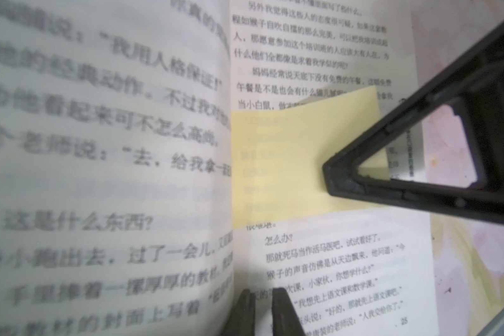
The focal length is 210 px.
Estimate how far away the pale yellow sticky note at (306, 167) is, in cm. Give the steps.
True size ≈ 5.4 cm
Edges: (297, 107), (313, 214)
Size in the image = √((313 − 297)² + (214 − 107)²) = 108 px
Depth = focal length × true size / size in the image = 210 × 5.4 / 108 = 10.5 cm
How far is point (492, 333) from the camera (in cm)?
16.7
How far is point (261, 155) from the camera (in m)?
0.105
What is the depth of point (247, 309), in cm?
8.0
